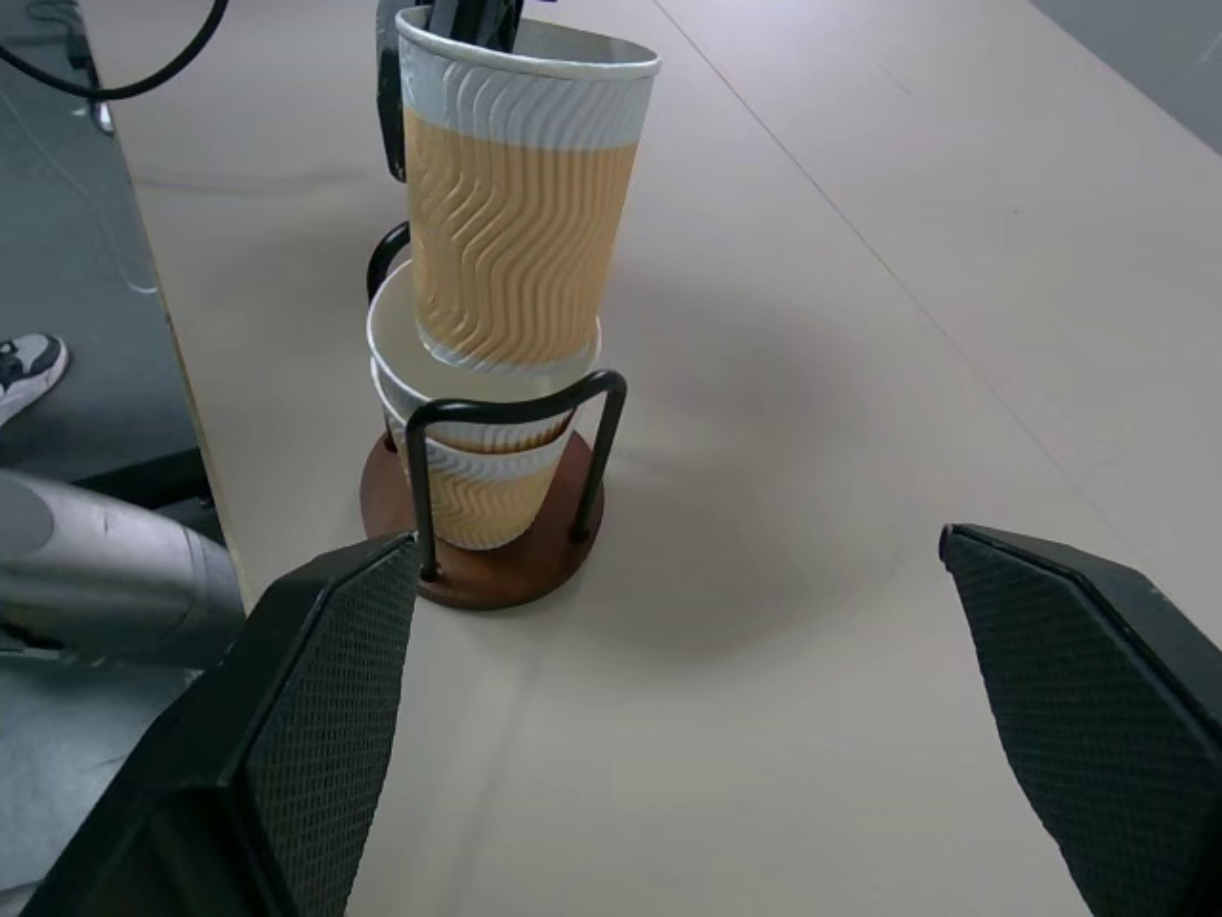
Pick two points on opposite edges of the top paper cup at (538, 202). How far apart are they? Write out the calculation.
Real size ≈ 5.3 cm
Edge pixels: (408, 173), (617, 220)
Size in the image = √((617 − 408)² + (220 − 173)²) = 214 px
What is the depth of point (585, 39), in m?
0.197
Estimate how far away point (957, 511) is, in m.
0.378
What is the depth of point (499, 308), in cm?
19.9
